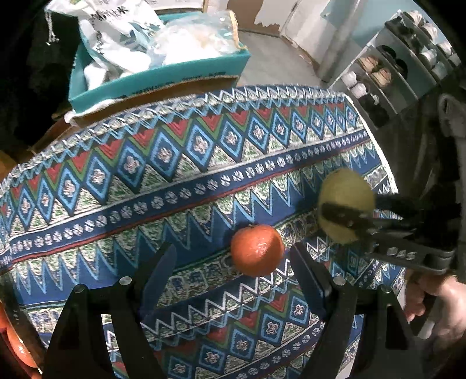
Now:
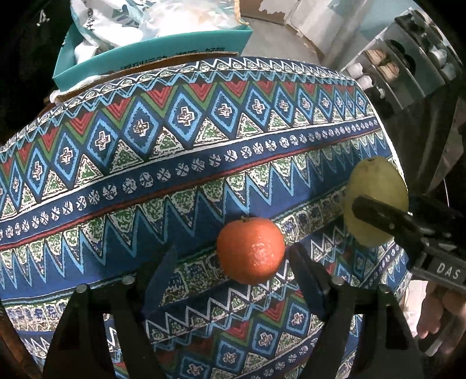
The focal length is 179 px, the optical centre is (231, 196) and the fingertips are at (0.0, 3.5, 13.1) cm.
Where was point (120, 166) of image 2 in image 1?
[148, 187]
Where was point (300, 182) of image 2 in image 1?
[295, 194]
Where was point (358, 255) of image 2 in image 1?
[351, 255]
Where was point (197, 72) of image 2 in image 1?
[207, 106]
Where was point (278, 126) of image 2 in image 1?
[275, 148]
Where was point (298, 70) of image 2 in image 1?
[292, 95]
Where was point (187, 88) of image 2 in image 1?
[200, 120]
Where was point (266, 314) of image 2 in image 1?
[271, 305]
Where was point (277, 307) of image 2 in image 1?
[280, 299]
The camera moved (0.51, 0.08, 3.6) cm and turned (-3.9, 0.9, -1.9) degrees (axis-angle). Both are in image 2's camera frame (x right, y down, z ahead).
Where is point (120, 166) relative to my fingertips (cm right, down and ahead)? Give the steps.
In image 1: (148, 187)
Lens distortion: too large to triangulate
Estimated depth: about 11.4 cm
Right of the camera: about -8.3 cm
Down from the camera: about -2.2 cm
Offset = (right, down, depth) - fingertips = (-8.3, -2.2, 11.4) - (0.0, 3.5, 13.1) = (-8.3, -5.7, -1.7) cm
Is that point where the fingertips would close? no
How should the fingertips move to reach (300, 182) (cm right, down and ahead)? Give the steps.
In image 1: (295, 194)
Lens distortion: small
Corrected for the turn = (295, 194) rotated by (3.9, -0.9, 1.9) degrees = (292, 184)
Shift in x = 292 - 300 = -8 px, too small to triangulate
Estimated depth: about 16.5 cm
Right of the camera: about 6.7 cm
Down from the camera: about -1.4 cm
Offset = (right, down, depth) - fingertips = (6.7, -1.4, 16.5) - (0.0, 3.5, 13.1) = (6.7, -4.9, 3.4) cm
Is that point where the fingertips would close? no
